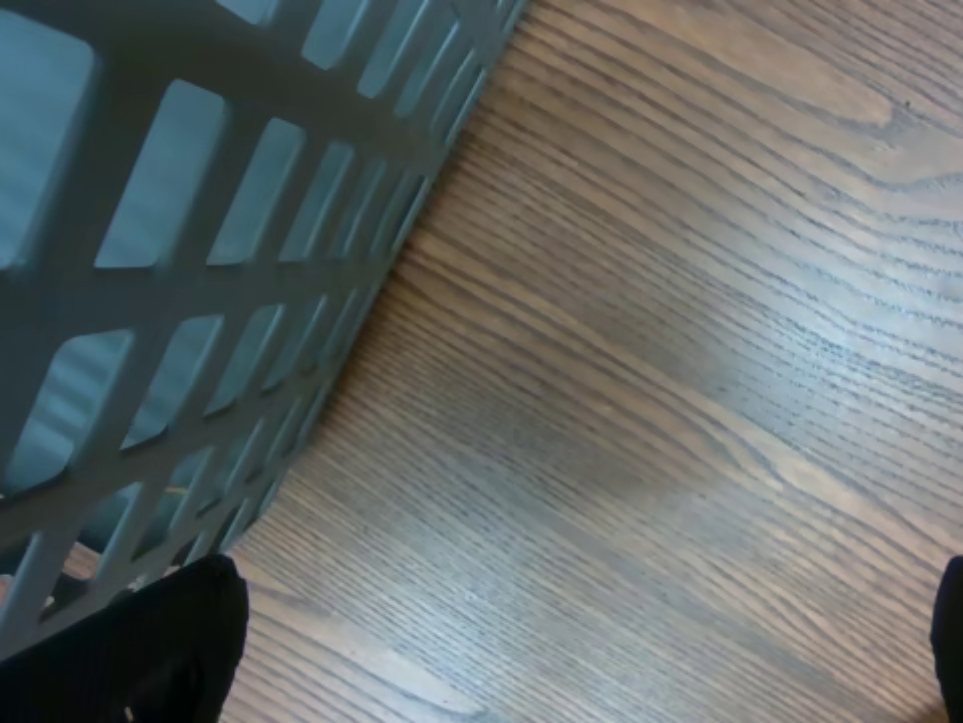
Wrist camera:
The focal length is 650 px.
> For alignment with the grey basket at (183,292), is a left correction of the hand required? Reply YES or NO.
YES.
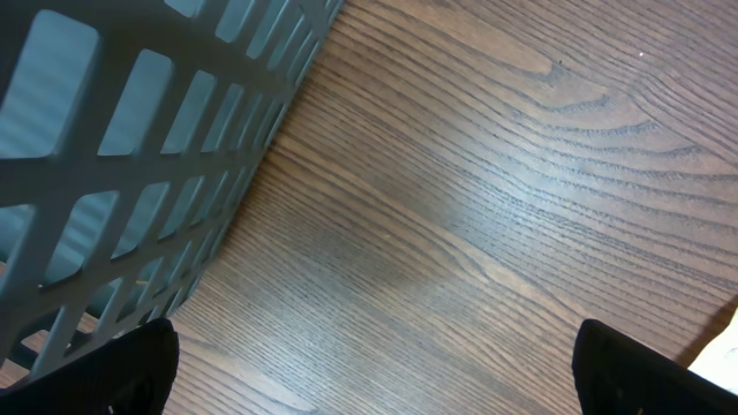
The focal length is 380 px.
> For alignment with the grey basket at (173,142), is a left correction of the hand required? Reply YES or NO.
YES.
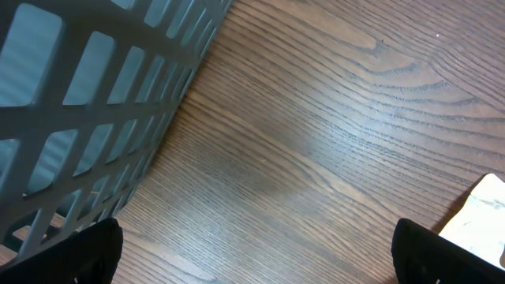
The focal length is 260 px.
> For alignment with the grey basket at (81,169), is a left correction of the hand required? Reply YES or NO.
YES.
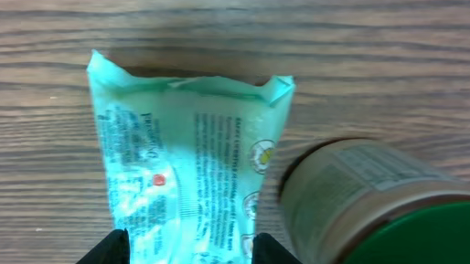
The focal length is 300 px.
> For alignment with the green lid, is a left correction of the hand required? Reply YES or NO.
NO.
